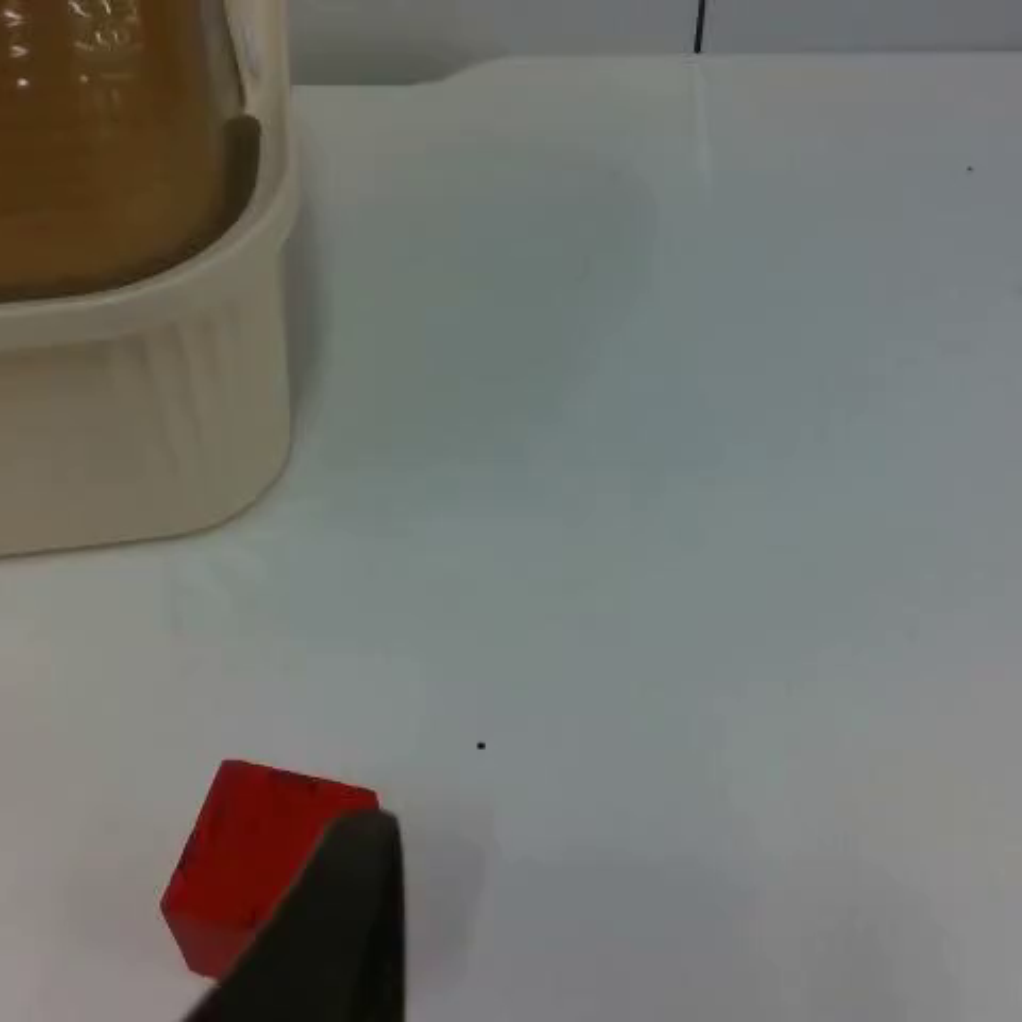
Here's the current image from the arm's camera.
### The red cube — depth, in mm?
Roughly 377 millimetres.

